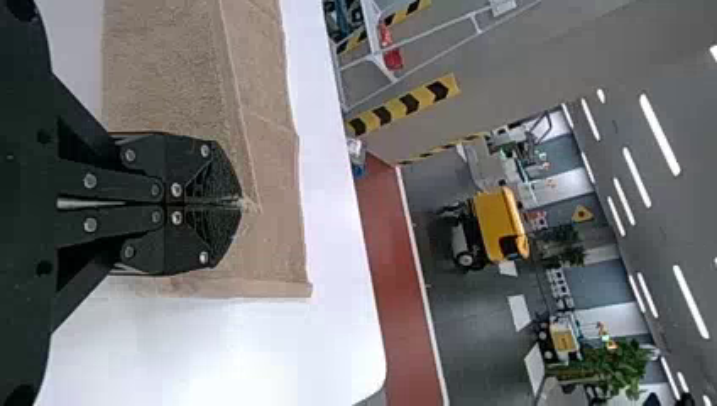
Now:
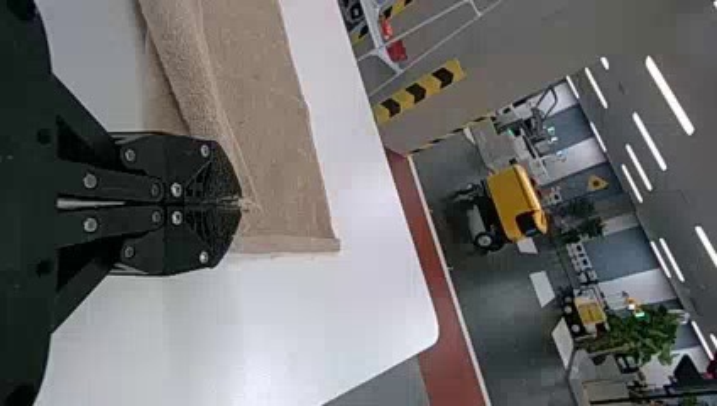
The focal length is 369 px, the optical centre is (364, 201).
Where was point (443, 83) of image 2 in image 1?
[437, 97]
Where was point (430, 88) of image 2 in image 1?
[423, 101]
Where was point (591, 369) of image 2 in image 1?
[559, 398]
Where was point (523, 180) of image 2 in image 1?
[510, 203]
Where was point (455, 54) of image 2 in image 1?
[451, 70]
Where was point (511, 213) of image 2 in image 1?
[495, 235]
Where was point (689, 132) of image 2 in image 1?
[675, 173]
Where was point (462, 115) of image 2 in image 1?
[453, 133]
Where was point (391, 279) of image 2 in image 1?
[332, 314]
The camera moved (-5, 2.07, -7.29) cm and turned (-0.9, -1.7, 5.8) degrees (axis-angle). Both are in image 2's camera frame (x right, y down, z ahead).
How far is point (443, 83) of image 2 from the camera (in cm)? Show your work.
Same point in image 1: (437, 97)
Lens distortion: small
Corrected for the turn = (437, 97) rotated by (0.9, 1.7, -5.8) degrees = (437, 83)
Parallax in x = 437 - 443 = -6 px, too small to triangulate
Depth by eye: about 223.0 cm
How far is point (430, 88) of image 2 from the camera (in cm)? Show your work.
Same point in image 1: (423, 101)
Lens distortion: small
Corrected for the turn = (423, 101) rotated by (0.9, 1.7, -5.8) degrees = (424, 88)
Parallax in x = 424 - 430 = -6 px, too small to triangulate
Depth by eye: about 227.0 cm
